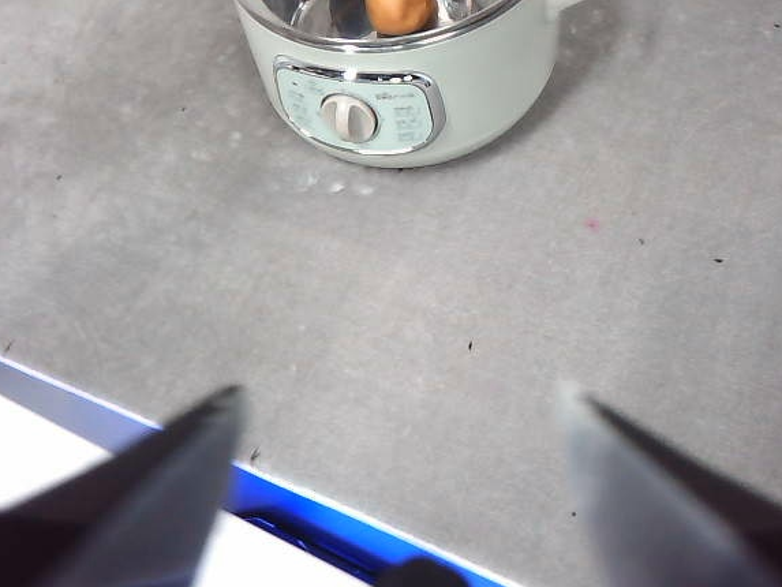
Input: Reading the photo row by row from the top, which of the orange-brown potato or the knob would you reach first?
Output: the orange-brown potato
Input: If the gripper closed right now aiming at the knob, on which side of the gripper, from the camera's view, would the knob be left behind, right or left?
Output: left
Input: If you push the knob sideways from its left side, as seen from the camera, does it move toward the gripper or away from the gripper?
Output: toward the gripper
